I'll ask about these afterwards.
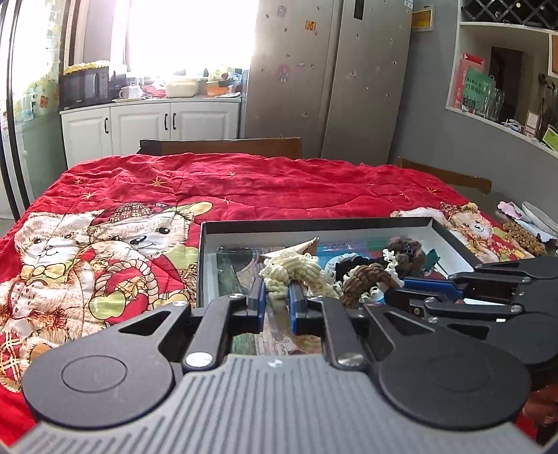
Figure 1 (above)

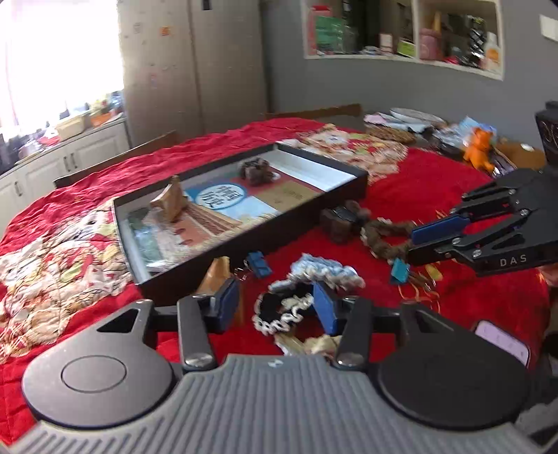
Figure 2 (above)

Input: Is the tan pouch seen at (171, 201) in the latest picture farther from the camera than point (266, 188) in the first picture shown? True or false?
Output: False.
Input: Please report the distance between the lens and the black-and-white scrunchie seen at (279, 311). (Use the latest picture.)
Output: Approx. 19.7 cm.
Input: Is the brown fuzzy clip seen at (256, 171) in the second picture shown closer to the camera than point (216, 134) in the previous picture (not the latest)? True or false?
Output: True.
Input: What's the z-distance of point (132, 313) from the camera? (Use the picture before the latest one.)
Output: Approx. 19.3 cm.
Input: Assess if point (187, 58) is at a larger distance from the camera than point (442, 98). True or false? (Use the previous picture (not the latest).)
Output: True.
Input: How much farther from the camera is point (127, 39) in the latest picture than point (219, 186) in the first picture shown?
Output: 53.9 cm.
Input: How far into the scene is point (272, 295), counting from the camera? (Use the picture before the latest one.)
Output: Approx. 14.1 cm.
